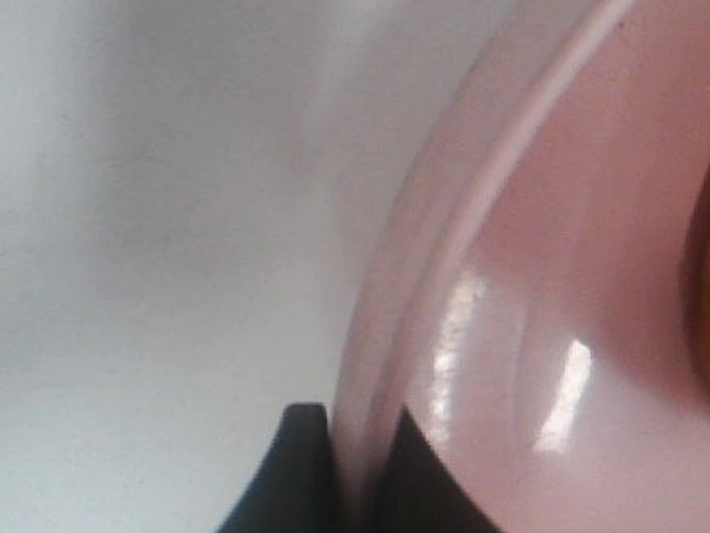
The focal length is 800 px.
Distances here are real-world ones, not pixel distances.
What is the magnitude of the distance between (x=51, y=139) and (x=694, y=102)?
0.107m

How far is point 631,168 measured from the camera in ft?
0.433

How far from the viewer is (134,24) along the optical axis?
0.446ft

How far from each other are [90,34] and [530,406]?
0.321ft

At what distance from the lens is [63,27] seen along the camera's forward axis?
0.430ft

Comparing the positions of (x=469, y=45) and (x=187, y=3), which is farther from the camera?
(x=469, y=45)

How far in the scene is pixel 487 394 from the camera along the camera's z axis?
13.1 cm

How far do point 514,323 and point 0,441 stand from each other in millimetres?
98

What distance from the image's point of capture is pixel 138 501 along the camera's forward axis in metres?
0.168

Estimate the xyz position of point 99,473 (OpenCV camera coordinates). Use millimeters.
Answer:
(-52, 42, 162)

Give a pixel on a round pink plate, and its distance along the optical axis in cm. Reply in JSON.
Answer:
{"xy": [584, 262], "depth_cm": 13.6}

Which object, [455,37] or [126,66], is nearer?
[126,66]

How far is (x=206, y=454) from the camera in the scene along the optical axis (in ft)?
0.565

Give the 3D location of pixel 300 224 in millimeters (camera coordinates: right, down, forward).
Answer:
(-11, -9, 163)

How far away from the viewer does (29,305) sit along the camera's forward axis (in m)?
0.145

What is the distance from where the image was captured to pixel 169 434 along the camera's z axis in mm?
167

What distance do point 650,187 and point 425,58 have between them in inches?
2.12
